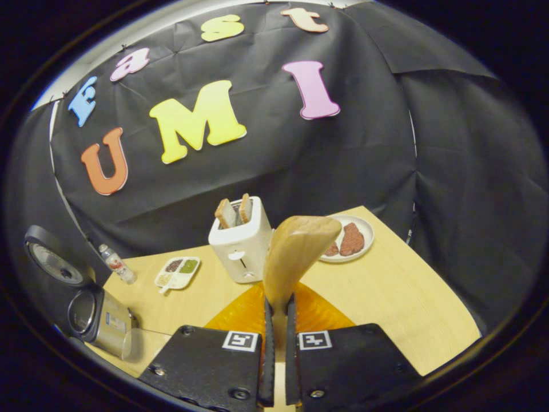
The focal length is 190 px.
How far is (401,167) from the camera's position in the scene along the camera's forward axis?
0.69 m

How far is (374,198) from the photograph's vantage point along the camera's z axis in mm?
755

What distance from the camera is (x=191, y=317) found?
331mm

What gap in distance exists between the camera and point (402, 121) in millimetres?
602

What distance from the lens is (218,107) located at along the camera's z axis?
1.889 ft

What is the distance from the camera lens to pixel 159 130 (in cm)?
56.8

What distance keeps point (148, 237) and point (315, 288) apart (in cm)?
76.4

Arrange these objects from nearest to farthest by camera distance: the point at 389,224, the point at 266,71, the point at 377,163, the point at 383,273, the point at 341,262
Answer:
1. the point at 383,273
2. the point at 341,262
3. the point at 266,71
4. the point at 377,163
5. the point at 389,224

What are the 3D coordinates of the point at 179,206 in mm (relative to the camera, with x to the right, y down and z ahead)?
(-389, 2, 676)

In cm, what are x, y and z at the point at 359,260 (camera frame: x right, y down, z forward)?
(20.5, 14.7, 39.1)

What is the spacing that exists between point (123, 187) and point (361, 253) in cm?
92.9

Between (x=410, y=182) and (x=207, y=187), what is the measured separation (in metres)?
0.94

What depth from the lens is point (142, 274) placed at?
528mm

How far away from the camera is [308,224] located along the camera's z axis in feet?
0.29

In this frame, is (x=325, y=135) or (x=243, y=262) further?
(x=325, y=135)

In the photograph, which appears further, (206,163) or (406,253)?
(206,163)

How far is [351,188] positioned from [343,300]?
21.82 inches

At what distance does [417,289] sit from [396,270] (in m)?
0.08

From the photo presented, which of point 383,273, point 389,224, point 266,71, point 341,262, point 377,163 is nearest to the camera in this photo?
point 383,273

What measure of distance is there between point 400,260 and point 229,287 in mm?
431

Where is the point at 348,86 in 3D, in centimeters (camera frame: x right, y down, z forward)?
(30.5, -56.7, 55.9)

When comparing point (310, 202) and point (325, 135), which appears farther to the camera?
point (310, 202)

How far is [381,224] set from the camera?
1.585 feet
